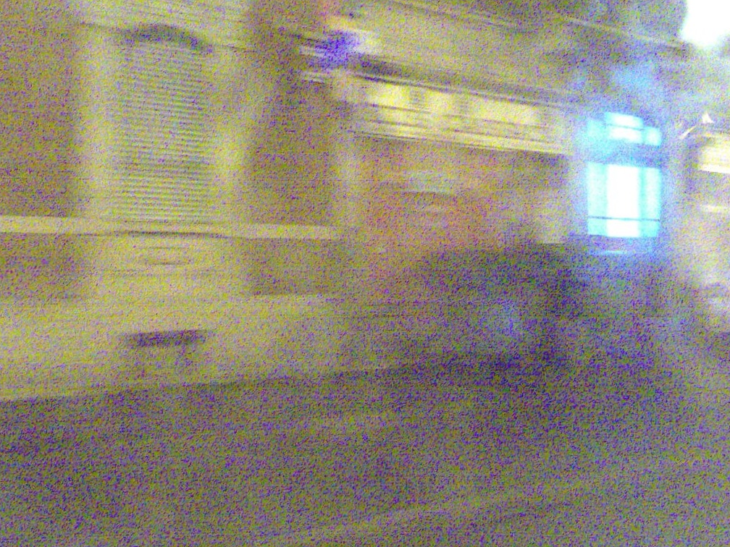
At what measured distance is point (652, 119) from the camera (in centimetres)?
1168

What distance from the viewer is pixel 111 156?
7.30 meters

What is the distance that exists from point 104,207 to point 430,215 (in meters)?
4.04

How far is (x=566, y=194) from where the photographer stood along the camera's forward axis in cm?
1042

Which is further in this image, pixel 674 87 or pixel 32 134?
pixel 674 87

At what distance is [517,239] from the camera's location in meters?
10.8

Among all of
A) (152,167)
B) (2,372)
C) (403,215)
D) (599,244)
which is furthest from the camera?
(599,244)

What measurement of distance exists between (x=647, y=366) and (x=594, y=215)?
2868mm

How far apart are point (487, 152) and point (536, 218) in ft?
5.26

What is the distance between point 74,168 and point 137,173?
651 millimetres

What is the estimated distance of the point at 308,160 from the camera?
8.25m

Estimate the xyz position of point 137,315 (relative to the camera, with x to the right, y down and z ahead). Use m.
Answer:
(-2.31, 0.41, 7.25)

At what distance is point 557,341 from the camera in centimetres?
975

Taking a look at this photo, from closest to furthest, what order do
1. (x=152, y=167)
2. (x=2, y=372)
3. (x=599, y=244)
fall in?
(x=2, y=372) → (x=152, y=167) → (x=599, y=244)

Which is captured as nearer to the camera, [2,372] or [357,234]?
[2,372]

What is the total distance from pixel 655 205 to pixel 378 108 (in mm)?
5529

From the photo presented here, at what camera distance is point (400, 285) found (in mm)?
8999

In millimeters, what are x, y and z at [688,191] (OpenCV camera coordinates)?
(5302, -1294, 11664)

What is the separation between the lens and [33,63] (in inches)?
266

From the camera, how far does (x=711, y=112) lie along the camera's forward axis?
1276cm

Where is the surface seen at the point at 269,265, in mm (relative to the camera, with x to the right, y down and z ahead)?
(-1082, -92, 8076)

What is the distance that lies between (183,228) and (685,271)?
27.2ft

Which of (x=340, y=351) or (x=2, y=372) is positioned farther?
(x=340, y=351)
